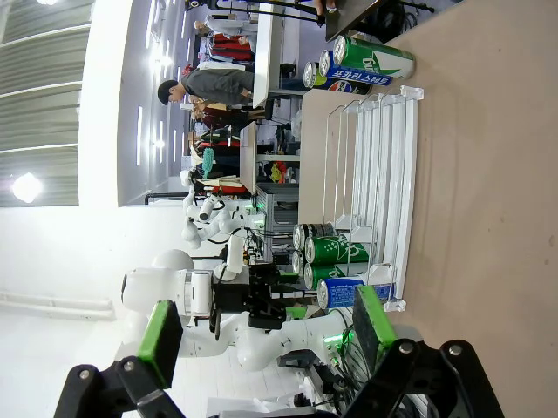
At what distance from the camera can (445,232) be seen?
1.367 feet

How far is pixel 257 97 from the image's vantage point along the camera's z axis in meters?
2.122

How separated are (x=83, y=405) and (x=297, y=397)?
145.0 centimetres

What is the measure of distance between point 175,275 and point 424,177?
1.487 feet

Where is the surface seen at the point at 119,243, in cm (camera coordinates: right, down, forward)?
(-219.1, 36.3, 392.8)

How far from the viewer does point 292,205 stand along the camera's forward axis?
9.838ft

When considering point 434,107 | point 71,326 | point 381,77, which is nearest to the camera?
point 434,107

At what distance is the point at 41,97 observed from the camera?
336.9 centimetres

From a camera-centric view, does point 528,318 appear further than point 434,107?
No

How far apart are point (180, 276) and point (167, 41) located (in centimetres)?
585.0

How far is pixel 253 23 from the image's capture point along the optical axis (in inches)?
162.94

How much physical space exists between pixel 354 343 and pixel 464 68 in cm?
91.2

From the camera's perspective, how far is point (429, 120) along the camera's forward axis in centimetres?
44.1

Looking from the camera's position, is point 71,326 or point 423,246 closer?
point 423,246

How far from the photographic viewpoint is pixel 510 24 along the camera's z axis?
0.830 ft

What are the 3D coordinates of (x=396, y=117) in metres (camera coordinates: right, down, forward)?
(0.206, -0.177, 0.523)

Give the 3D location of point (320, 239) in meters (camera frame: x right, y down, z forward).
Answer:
(0.073, 0.043, 0.579)

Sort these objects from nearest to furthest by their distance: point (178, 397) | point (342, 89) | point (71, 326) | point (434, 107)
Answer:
point (434, 107)
point (342, 89)
point (178, 397)
point (71, 326)

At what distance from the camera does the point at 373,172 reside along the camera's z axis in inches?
24.13

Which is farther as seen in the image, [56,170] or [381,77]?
[56,170]

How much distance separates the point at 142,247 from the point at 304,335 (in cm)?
355.2

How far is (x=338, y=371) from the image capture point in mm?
1069

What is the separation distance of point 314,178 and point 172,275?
0.605 m
